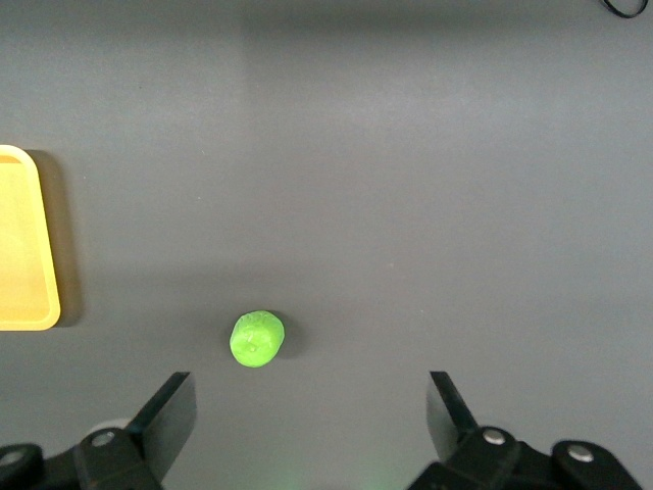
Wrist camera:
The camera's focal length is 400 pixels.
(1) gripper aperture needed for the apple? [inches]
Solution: Roughly 2.8 inches.
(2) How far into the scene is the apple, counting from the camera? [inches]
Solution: 21.2 inches or so.
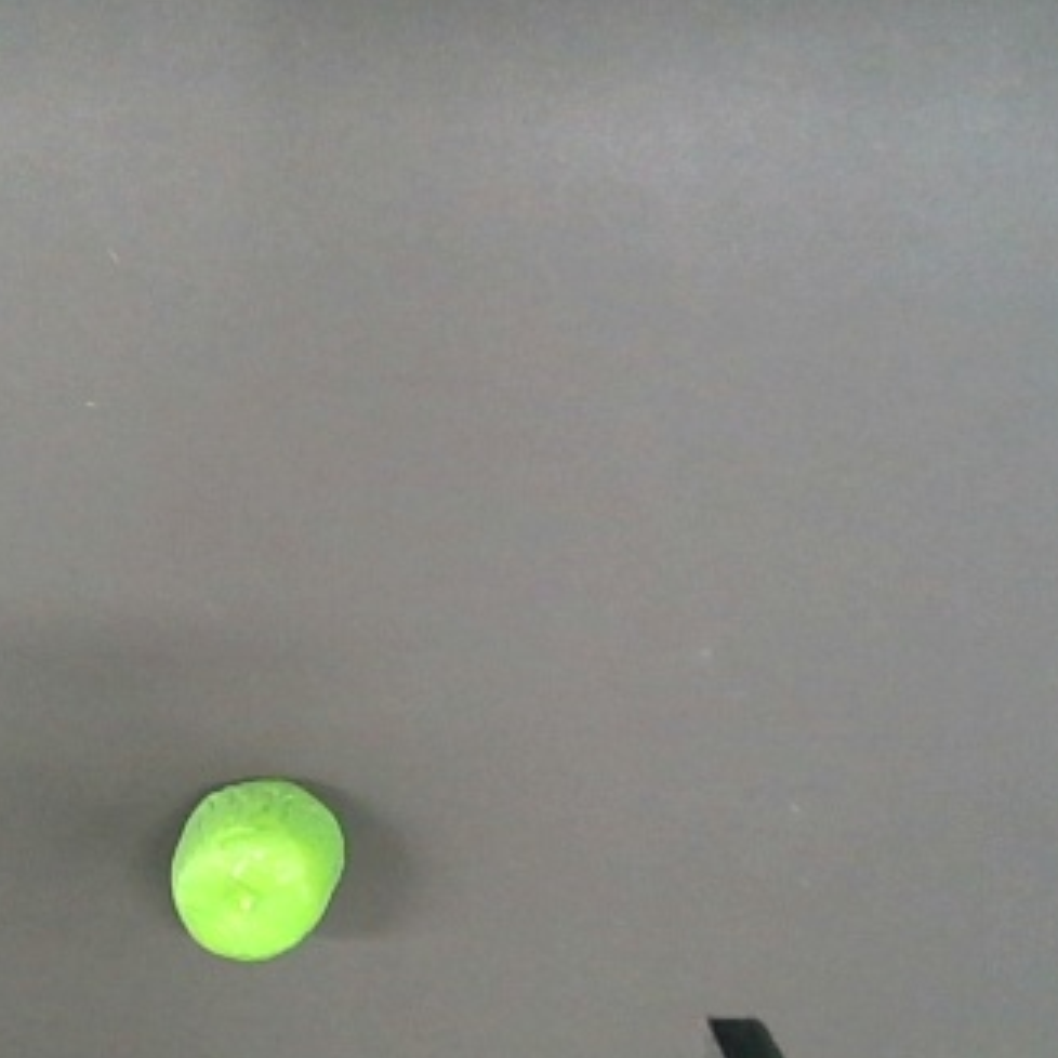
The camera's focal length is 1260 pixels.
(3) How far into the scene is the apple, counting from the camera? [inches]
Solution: 20.8 inches or so.
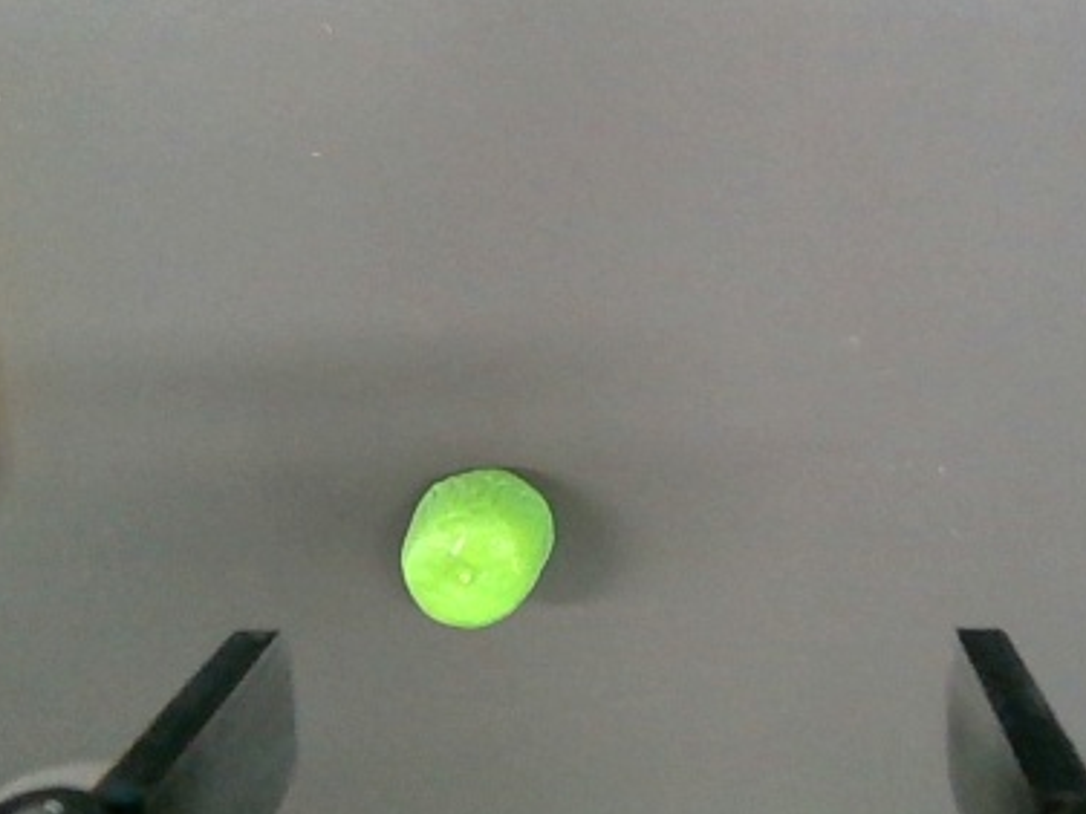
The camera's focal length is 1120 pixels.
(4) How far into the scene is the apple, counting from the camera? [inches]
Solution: 21.4 inches or so.
